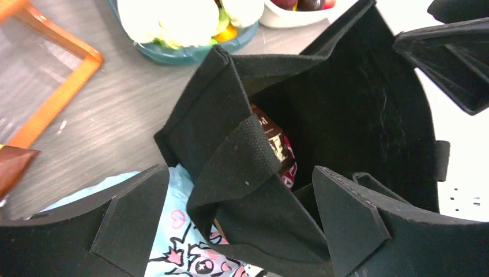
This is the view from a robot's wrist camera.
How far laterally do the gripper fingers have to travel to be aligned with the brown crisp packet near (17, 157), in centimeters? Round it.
Left: 25cm.
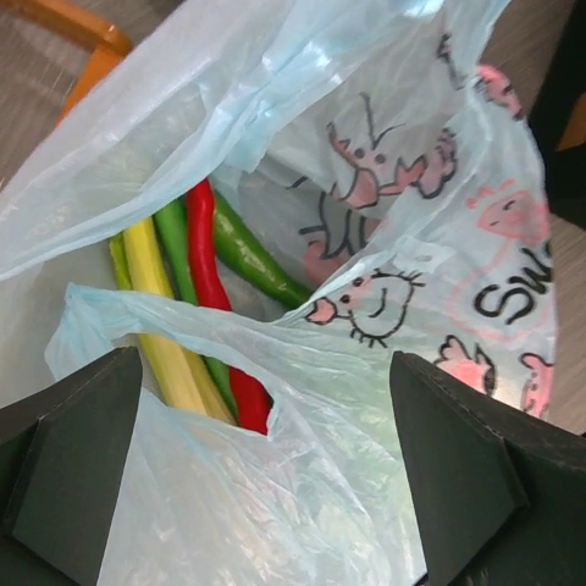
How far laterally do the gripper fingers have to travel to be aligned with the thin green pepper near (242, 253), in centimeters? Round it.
Left: 2cm.
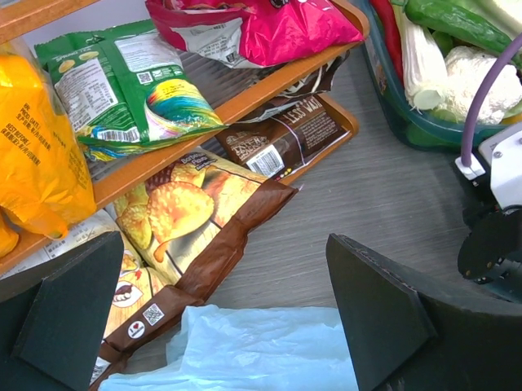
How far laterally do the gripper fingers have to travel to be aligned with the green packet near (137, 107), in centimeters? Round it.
Left: 8cm.
